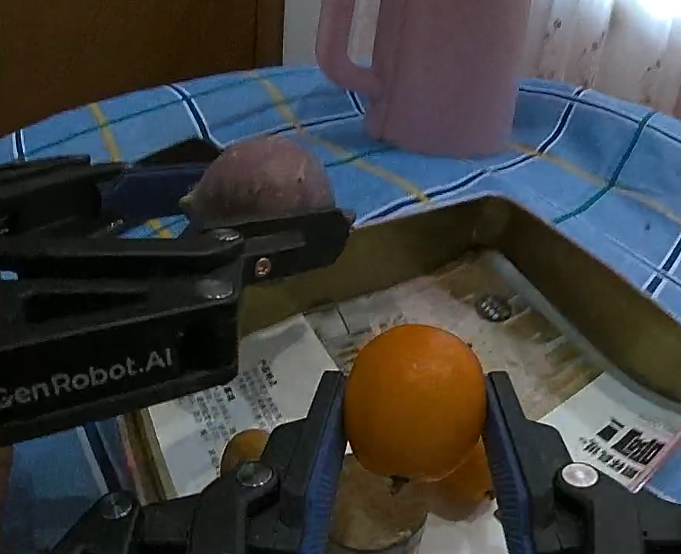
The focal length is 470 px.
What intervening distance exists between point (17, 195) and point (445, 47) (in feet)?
1.04

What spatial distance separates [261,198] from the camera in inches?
5.32

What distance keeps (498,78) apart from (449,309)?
22.7 centimetres

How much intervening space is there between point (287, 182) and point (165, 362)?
0.07 m

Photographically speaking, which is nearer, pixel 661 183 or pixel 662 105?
pixel 661 183

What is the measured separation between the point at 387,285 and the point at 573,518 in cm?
17.6

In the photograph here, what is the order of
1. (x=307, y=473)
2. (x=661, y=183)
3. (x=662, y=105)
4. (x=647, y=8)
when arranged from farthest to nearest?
1. (x=662, y=105)
2. (x=647, y=8)
3. (x=661, y=183)
4. (x=307, y=473)

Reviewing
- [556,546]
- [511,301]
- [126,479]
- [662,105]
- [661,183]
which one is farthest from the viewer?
[662,105]

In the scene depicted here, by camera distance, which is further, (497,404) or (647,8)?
(647,8)

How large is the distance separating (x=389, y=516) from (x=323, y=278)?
117 mm

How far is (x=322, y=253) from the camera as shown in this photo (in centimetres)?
13.5

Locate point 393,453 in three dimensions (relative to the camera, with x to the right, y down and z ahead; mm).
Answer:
(11, 39, 100)

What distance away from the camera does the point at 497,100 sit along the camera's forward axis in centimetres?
35.9

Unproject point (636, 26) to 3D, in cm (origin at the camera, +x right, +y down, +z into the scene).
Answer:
(71.6, -63.2, 88.1)

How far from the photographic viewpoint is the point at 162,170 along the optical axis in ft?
0.51

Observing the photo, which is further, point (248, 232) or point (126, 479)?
point (126, 479)

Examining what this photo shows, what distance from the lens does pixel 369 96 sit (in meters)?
0.38

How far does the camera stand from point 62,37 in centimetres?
76.5

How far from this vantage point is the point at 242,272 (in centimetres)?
11.0

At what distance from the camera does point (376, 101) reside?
38.1cm

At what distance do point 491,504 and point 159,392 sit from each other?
123 mm

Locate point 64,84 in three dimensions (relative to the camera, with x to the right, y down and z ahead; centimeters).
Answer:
(-61.1, -39.8, 82.6)

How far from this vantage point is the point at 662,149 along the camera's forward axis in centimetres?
32.3
